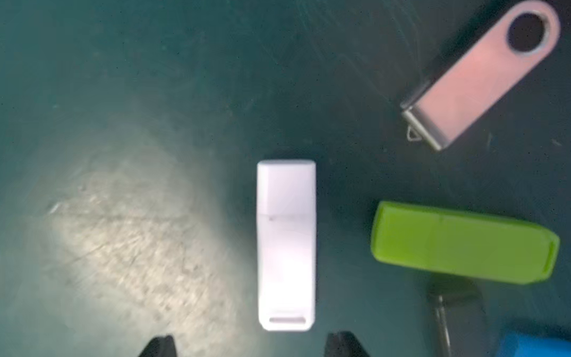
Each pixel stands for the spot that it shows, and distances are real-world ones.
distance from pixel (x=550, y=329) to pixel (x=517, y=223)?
My estimate is 4.7 centimetres.
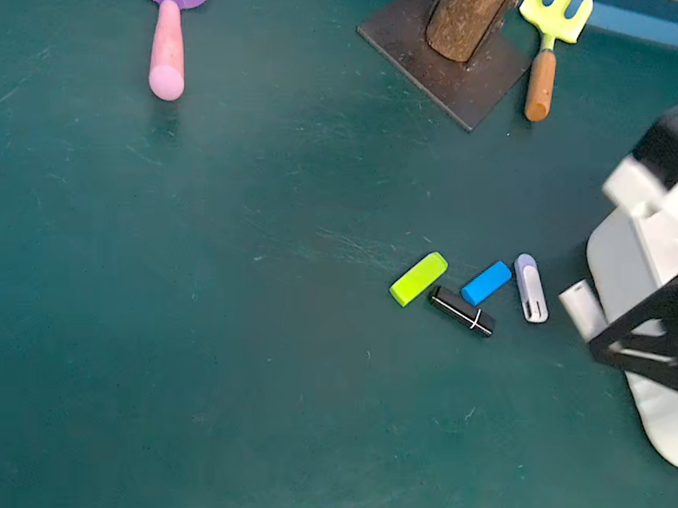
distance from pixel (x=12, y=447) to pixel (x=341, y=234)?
My estimate is 25.7 centimetres.
